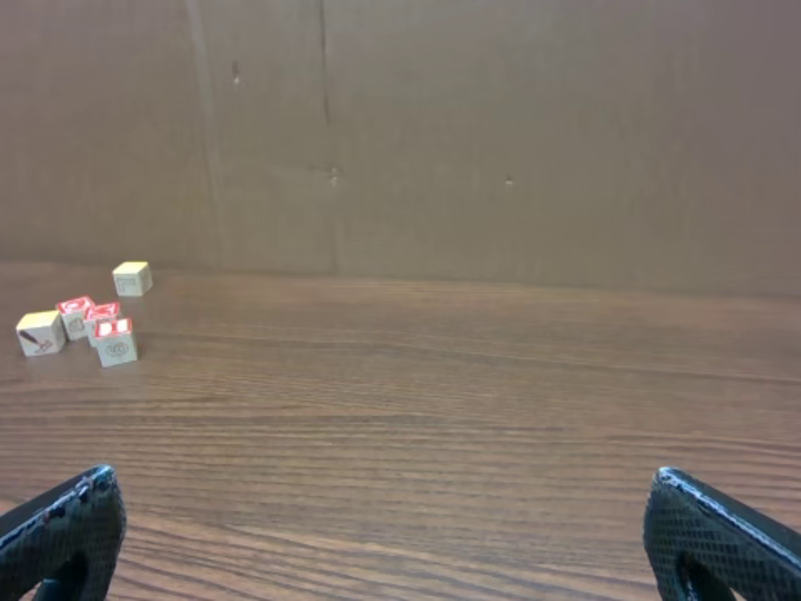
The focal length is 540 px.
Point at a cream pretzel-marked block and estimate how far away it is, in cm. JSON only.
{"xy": [115, 344], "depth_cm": 47.9}
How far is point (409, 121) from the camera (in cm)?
56.4
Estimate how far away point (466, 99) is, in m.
0.545
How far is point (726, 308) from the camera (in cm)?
55.4
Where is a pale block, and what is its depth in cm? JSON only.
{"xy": [102, 311], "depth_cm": 51.4}
